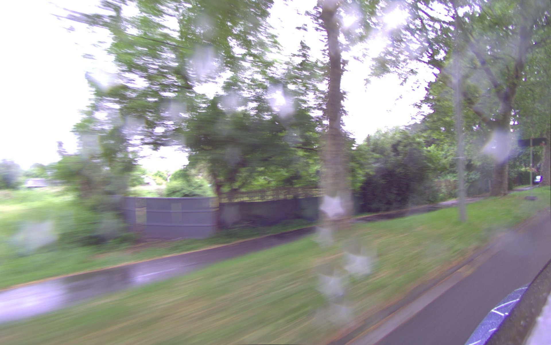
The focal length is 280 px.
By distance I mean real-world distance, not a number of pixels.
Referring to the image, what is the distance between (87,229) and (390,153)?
57.1 ft

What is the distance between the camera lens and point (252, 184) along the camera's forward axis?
21.0 m

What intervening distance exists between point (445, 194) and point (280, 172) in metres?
16.0

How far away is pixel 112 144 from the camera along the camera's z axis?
10.6 m

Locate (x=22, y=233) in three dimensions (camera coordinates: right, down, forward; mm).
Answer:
(-8543, 2110, 9776)

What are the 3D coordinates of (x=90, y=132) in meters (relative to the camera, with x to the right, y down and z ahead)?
(-7.72, -1.48, 12.15)

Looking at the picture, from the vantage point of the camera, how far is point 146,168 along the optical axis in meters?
40.5

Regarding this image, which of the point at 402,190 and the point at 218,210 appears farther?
the point at 402,190

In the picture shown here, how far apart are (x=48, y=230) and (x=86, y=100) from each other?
15.8ft

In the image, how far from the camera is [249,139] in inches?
437

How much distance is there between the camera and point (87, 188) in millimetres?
15763

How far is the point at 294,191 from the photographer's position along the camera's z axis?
1521 cm

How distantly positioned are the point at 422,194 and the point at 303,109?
13488 mm

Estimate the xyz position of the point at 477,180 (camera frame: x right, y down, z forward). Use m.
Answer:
(21.30, 1.10, 29.54)

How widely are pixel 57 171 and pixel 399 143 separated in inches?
714

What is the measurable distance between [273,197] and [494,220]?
354 inches

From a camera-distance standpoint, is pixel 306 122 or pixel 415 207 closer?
pixel 306 122

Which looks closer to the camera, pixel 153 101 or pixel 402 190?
pixel 153 101

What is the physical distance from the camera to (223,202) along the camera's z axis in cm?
1270

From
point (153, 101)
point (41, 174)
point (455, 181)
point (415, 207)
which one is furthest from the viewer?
point (455, 181)

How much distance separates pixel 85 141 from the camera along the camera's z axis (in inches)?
446

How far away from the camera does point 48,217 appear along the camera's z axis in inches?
486

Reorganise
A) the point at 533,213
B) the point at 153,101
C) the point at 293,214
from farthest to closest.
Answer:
the point at 293,214 > the point at 153,101 > the point at 533,213
